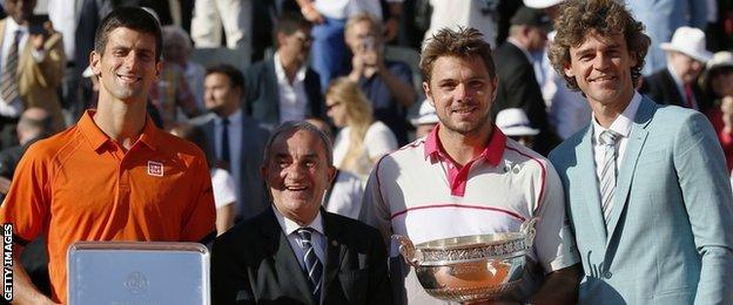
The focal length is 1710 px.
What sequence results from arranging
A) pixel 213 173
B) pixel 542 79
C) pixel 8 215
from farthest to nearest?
pixel 542 79 → pixel 213 173 → pixel 8 215

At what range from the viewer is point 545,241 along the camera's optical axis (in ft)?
22.6

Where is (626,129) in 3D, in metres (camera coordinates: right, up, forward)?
(1.04, 0.09, 6.86)

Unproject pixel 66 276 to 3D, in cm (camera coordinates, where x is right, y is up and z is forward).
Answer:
(-113, -47, 648)

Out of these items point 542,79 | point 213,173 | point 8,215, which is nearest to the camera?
point 8,215

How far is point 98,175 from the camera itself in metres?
6.64

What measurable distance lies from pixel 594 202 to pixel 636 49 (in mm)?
663

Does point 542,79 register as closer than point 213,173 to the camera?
No

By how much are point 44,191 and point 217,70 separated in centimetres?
573

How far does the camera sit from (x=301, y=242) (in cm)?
684

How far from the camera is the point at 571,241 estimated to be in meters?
6.94

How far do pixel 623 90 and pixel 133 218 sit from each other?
79.0 inches

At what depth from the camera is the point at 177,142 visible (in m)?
6.90

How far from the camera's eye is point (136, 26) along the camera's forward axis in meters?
6.74

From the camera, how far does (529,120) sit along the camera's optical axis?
11836 mm

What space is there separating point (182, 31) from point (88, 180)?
6.39m

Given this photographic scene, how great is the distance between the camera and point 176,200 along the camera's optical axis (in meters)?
6.73

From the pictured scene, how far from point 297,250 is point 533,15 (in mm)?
6229

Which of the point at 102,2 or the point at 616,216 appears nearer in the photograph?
the point at 616,216

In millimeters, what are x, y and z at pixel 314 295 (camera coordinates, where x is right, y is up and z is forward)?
(-205, -561, 6730)

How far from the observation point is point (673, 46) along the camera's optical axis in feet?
42.3

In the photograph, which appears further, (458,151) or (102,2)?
(102,2)

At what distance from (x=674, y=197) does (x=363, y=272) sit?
126cm
